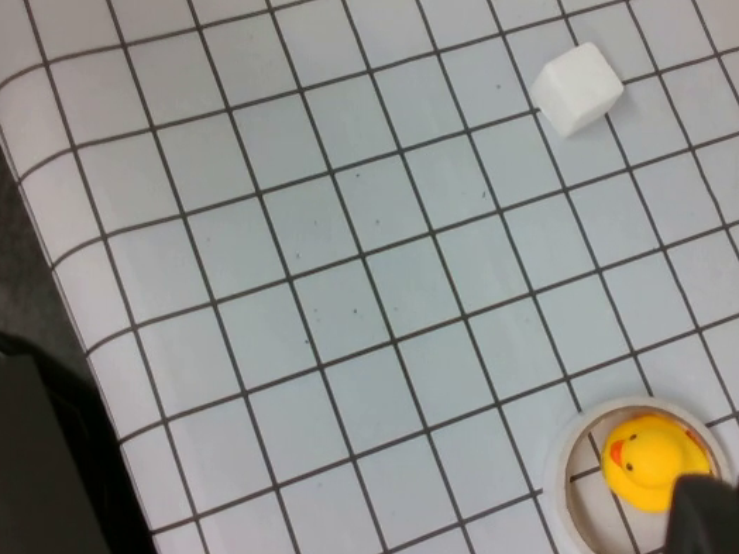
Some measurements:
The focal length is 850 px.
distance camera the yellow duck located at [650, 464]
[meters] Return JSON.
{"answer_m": 0.399}
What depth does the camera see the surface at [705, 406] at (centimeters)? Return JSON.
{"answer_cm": 45.0}
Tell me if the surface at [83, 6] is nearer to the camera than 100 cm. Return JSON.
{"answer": true}
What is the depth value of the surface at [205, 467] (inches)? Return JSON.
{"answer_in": 16.2}
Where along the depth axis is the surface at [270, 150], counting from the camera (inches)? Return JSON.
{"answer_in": 18.0}
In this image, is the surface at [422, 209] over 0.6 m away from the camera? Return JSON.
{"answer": false}
